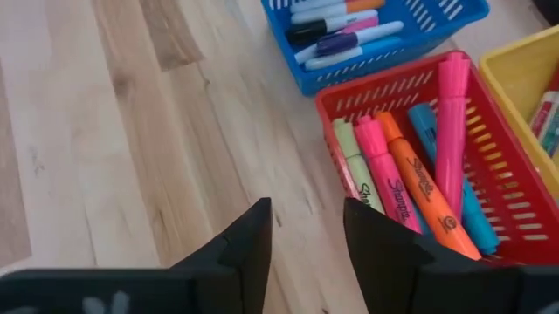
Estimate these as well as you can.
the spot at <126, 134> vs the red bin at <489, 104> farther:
the spot at <126, 134>
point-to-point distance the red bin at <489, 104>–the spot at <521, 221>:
8.1 cm
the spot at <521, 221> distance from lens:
18.6 cm
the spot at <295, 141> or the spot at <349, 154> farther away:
the spot at <295, 141>
